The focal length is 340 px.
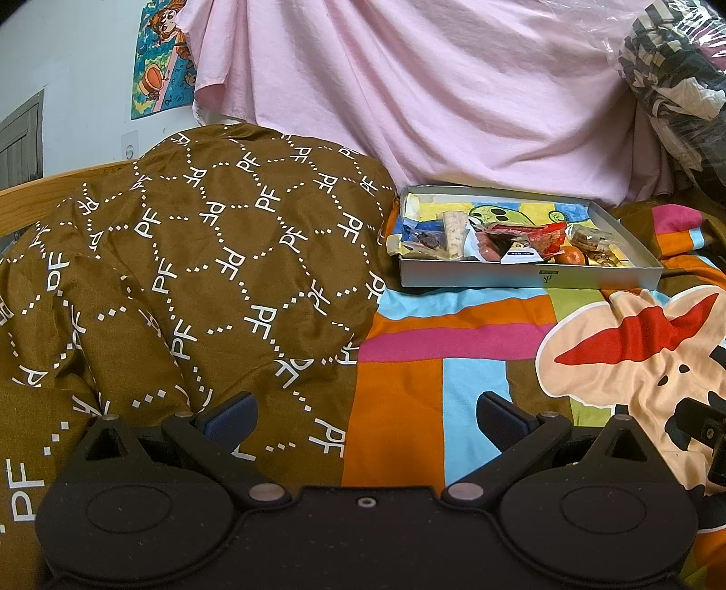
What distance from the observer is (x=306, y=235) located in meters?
0.35

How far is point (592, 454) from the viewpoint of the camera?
0.07 meters

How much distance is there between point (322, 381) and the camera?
26.5 cm

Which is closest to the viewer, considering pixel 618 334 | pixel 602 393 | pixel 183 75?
pixel 602 393

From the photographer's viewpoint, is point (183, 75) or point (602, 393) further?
point (183, 75)

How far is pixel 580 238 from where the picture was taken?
34.7cm

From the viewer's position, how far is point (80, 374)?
0.552 feet

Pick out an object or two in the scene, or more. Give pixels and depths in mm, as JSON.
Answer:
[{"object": "small orange fruit", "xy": [573, 257], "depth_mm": 327}, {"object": "pink sheet", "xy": [431, 91], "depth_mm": 488}, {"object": "shallow grey cardboard box", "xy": [529, 276], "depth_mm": 338}, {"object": "cartoon poster", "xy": [159, 59], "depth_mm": 504}, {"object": "red packet", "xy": [545, 234], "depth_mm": 402}, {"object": "pale wafer-like bar", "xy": [455, 234], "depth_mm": 398}]

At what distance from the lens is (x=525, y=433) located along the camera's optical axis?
0.310 ft

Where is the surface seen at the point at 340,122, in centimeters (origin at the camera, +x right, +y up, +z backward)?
(-4.4, 31.8, -50.3)

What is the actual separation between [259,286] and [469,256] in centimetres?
21.9

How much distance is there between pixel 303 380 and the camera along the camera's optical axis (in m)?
0.25

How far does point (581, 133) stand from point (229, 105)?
682 millimetres

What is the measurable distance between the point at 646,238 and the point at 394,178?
0.41 meters

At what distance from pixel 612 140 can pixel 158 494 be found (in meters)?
0.78

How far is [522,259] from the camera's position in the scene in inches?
12.40

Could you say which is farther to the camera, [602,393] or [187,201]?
[187,201]

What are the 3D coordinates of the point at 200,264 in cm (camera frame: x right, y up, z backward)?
(-16.2, 4.8, -30.1)
